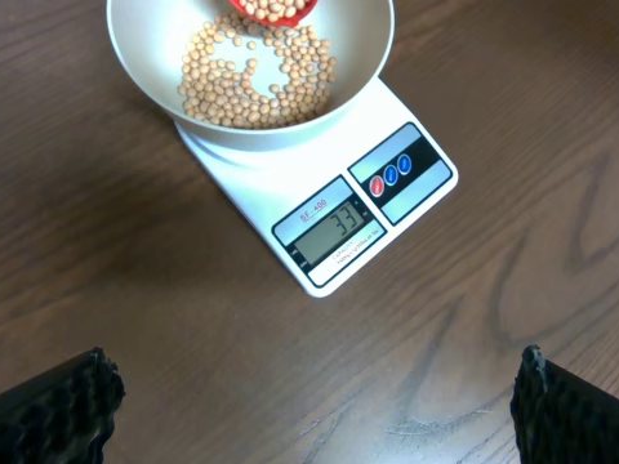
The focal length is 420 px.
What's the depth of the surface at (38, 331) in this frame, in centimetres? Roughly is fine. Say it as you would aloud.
Twenty-eight centimetres.
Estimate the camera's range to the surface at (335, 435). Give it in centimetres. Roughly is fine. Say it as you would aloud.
Twenty-eight centimetres.
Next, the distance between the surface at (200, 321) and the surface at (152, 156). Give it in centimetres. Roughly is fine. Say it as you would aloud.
Thirteen centimetres.
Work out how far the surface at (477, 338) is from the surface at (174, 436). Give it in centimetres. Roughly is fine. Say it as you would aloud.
Twenty-two centimetres.
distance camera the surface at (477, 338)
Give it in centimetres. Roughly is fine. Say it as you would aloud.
Thirty centimetres.
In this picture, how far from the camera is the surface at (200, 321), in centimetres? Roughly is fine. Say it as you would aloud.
Twenty-nine centimetres.
